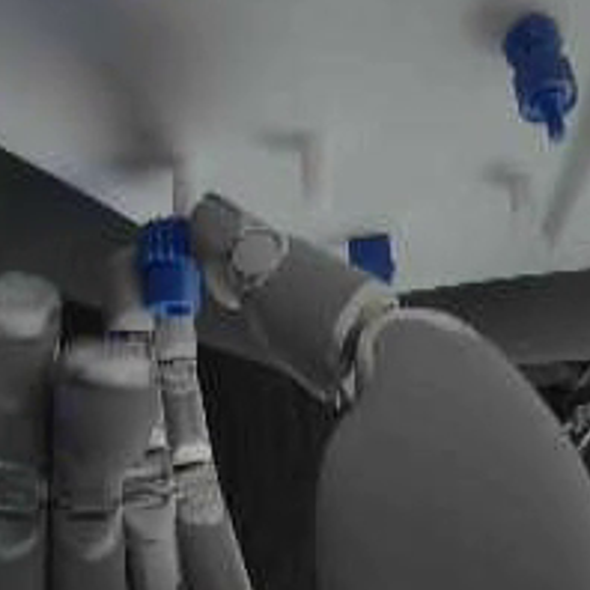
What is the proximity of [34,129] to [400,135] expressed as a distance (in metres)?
0.107

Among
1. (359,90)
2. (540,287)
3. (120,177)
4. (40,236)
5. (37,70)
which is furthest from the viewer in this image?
(540,287)

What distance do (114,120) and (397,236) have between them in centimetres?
12.6

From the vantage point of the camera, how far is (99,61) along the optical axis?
0.084 meters

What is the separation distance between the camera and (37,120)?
96 millimetres

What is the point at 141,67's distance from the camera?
8.8 cm

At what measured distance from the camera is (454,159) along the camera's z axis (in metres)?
0.127

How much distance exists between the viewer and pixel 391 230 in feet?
0.579

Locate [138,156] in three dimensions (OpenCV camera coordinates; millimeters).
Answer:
(-48, -36, 119)

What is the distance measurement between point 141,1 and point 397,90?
6.4 cm

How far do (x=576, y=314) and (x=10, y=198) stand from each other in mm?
415

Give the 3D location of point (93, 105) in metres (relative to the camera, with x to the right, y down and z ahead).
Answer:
(-0.052, -0.042, 0.096)

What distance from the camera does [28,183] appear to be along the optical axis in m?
0.124

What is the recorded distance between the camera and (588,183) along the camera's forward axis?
118mm

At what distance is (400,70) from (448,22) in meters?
0.016

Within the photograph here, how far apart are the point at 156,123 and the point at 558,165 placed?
13.1 centimetres

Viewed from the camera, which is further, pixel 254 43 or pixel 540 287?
pixel 540 287

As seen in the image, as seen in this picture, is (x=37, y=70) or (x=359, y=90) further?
(x=359, y=90)

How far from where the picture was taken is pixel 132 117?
10.3 cm

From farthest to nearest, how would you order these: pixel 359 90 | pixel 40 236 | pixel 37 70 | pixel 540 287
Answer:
pixel 540 287 → pixel 40 236 → pixel 359 90 → pixel 37 70

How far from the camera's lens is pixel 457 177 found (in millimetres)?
137

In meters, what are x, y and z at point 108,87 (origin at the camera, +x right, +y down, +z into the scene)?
(-0.046, -0.044, 0.092)

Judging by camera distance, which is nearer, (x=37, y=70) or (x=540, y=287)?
(x=37, y=70)
